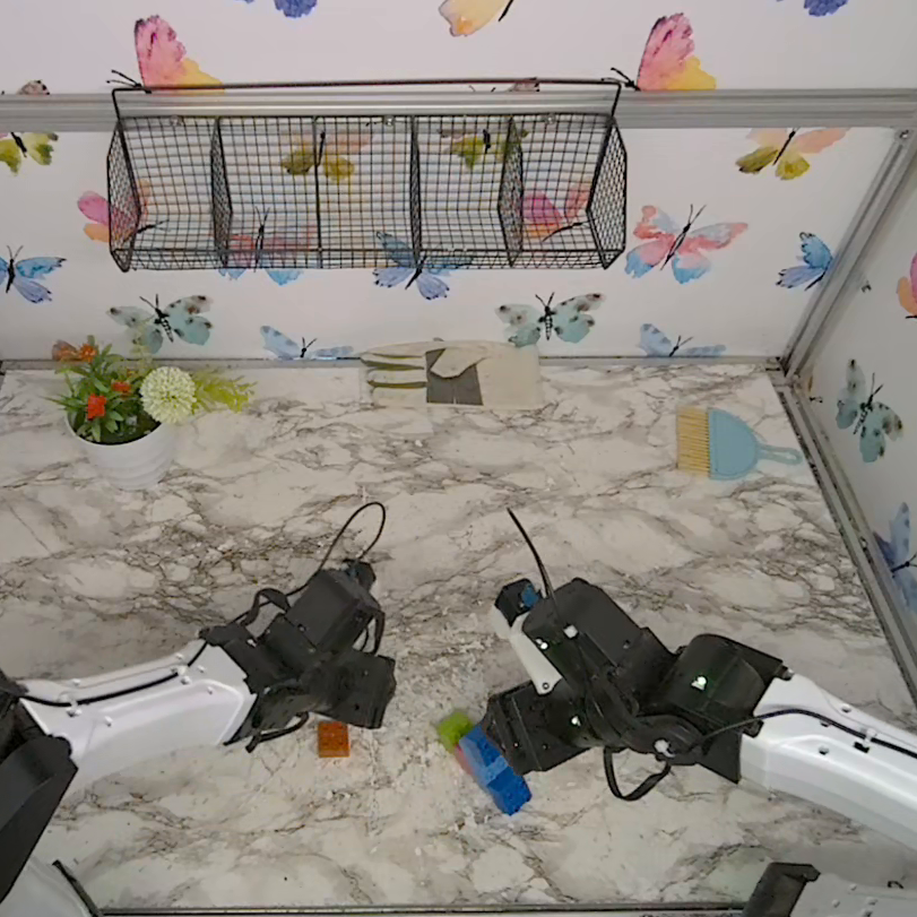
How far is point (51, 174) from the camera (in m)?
1.032
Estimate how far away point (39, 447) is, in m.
1.152
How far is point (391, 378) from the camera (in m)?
1.211
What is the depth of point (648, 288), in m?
1.176
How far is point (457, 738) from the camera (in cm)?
85.2
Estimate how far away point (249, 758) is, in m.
0.879
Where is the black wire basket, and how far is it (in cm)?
(226, 173), 99.4 cm
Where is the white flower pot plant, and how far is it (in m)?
(121, 411), 0.987 m
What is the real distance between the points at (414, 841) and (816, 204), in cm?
89.1
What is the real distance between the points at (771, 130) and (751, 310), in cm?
27.2
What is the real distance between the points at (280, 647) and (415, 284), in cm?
63.7
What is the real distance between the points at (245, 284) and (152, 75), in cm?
30.4
